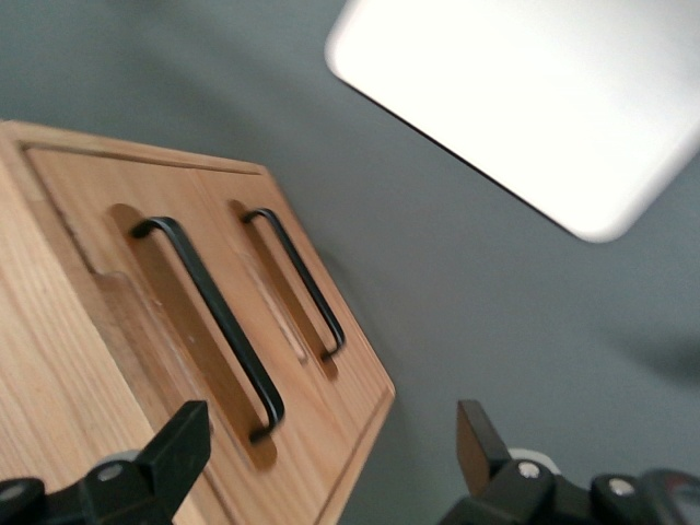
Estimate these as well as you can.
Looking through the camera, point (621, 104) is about 42.2cm away.
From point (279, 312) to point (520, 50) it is 36.6cm.
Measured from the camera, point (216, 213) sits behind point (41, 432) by 14.1cm.
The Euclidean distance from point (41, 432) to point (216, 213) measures 21.3cm.
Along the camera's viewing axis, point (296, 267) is 45.5cm out.
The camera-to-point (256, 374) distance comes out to 29.7cm.
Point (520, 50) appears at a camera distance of 43.8cm.
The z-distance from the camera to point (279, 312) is 40.2cm.
